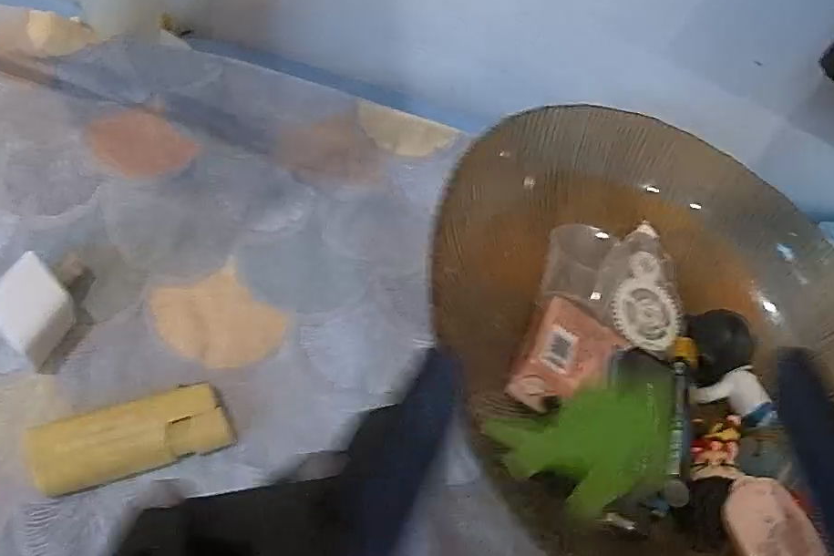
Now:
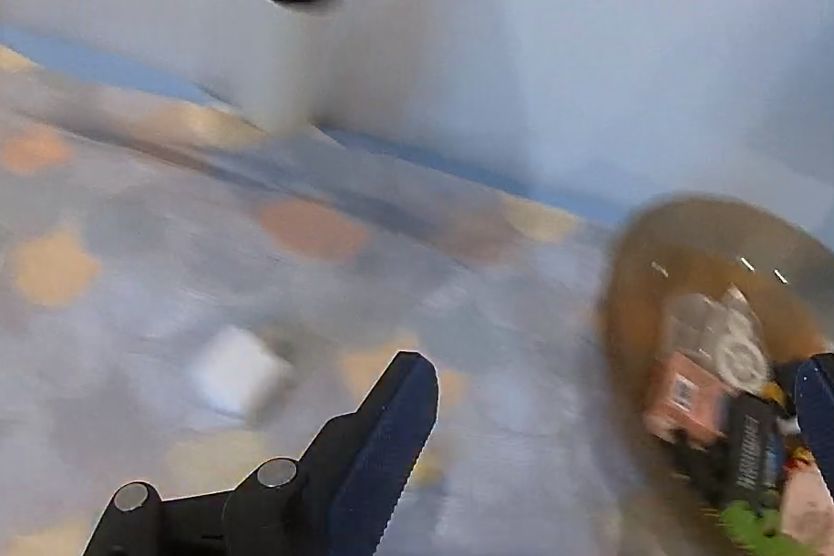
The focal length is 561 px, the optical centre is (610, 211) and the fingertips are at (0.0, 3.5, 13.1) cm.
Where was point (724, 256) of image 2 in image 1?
[623, 181]
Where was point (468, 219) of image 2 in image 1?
[319, 130]
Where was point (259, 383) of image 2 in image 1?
[48, 318]
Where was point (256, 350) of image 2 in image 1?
[48, 279]
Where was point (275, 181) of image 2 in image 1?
[110, 91]
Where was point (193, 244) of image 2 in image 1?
[14, 162]
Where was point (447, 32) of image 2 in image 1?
out of view
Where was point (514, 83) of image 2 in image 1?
out of view
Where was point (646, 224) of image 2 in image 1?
[514, 133]
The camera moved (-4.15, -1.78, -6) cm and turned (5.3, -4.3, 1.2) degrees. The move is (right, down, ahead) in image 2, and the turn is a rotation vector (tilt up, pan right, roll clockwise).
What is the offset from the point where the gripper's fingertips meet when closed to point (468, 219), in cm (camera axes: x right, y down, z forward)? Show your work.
Same point in image 1: (319, 130)
Lens distortion: too large to triangulate
Depth by eye ~ 31.4 cm
Right of the camera ~ -8.1 cm
Down from the camera ~ 0.5 cm
From the fingertips = (right, down, depth) - fingertips = (-8.1, 0.5, 31.4) - (0.0, 3.5, 13.1) = (-8.1, -3.0, 18.3) cm
If I closed now, would that point be between the fingertips? no
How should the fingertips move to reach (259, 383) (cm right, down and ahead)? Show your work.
Same point in image 1: (48, 318)
Lens distortion: too large to triangulate
Depth by eye ~ 18.1 cm
Right of the camera ~ -13.8 cm
Down from the camera ~ 6.8 cm
From the fingertips = (right, down, depth) - fingertips = (-13.8, 6.8, 18.1) - (0.0, 3.5, 13.1) = (-13.8, 3.3, 5.0) cm
If I closed now, would that point be between the fingertips? no
